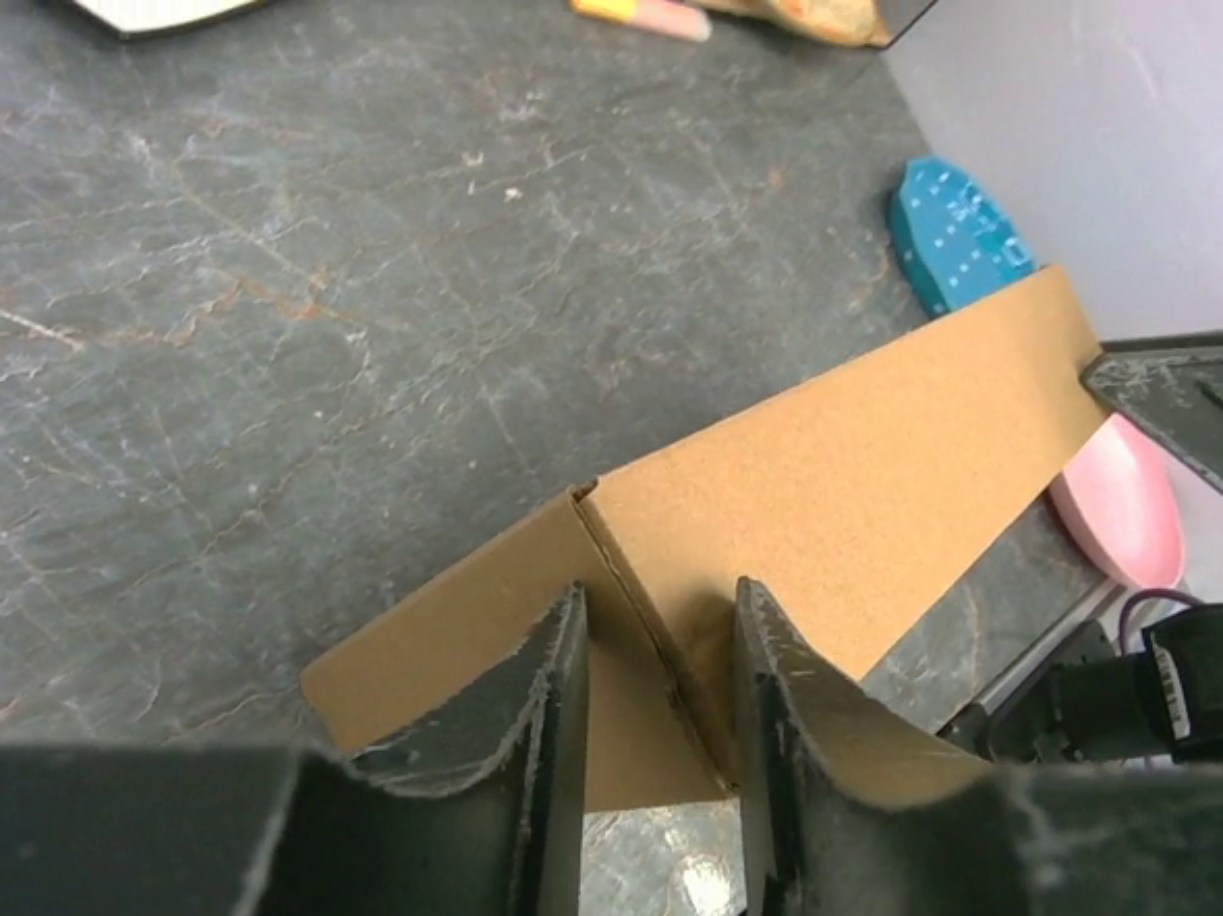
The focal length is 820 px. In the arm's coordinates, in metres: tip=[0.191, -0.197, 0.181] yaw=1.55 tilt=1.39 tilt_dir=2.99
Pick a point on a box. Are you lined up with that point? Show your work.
Box: at (859, 488)
Where the gripper would land, going straight down: (665, 601)
Gap right in the image: about 0.047 m
Gap up in the image: about 0.034 m
Image right, in the arm's axes = (cos(yaw), sin(yaw)) = (cos(1.55), sin(1.55)) = (0.021, 1.000)
Image up, in the arm's axes = (-sin(yaw), cos(yaw)) = (-1.000, 0.021)
Move = gap right * image right + gap up * image up = 0.047 * (0.021, 1.000) + 0.034 * (-1.000, 0.021) = (-0.033, 0.048) m
New position = tip + move = (0.191, -0.197) + (-0.033, 0.048) = (0.158, -0.149) m
Distance to move = sqrt((-0.033)^2 + 0.048^2) = 0.058 m
Lined up (within 0.02 m)? 0.058 >= 0.02, so no
